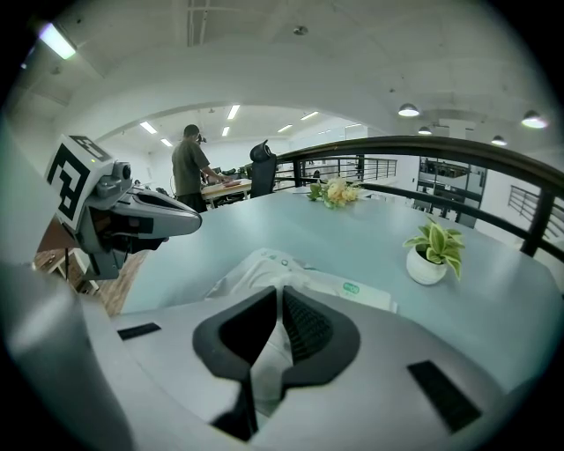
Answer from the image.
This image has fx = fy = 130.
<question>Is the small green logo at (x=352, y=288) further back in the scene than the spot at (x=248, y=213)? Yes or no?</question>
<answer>no</answer>
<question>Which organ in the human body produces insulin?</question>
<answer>The pancreas</answer>
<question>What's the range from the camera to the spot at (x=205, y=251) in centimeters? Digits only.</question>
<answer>26.6</answer>
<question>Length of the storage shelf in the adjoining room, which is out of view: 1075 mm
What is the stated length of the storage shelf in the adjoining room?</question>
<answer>The stated length of the storage shelf is 1075 mm.</answer>
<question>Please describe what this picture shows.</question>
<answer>A wide-angle view from a gripper shows its dark fingers over a pale table with a white item, flowers and a potted plant, while another gripper appears at the left and a person stands in the background of a bright indoor space.</answer>
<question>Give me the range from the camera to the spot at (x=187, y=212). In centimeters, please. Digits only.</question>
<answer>14.7</answer>
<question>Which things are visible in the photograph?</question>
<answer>The photograph shows gripper fingers, a second gripper with a black-and-white marker, a table, a white item, flowers, a potted plant, a railing, a chair, a person and ceiling lights.</answer>
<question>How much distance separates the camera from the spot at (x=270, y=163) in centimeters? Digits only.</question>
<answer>109.6</answer>
